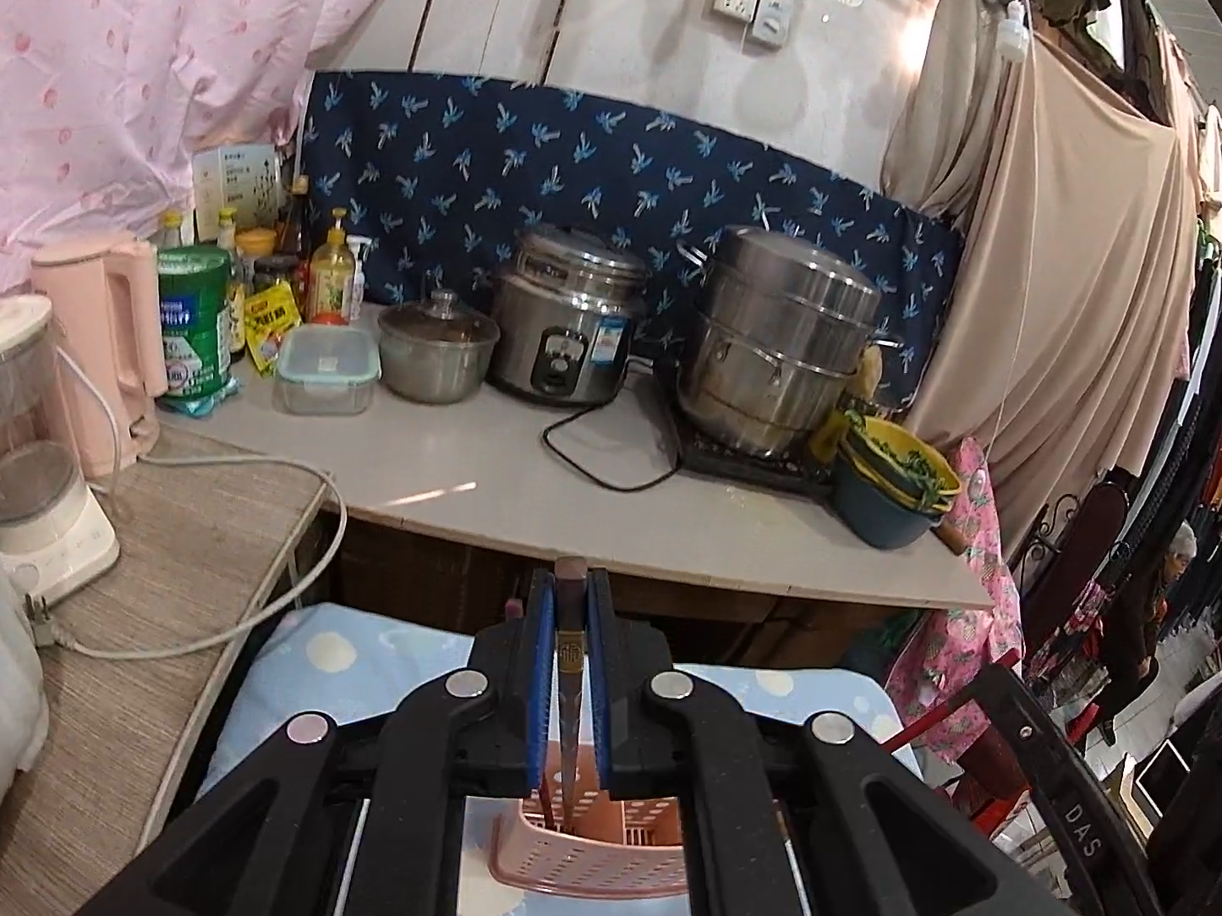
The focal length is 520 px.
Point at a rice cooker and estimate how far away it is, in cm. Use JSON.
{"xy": [570, 297], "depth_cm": 74.4}
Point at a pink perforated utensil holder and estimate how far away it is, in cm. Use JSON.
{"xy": [621, 851], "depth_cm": 21.0}
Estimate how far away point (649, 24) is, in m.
0.812
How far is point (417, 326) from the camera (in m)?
0.716
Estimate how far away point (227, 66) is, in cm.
51.9
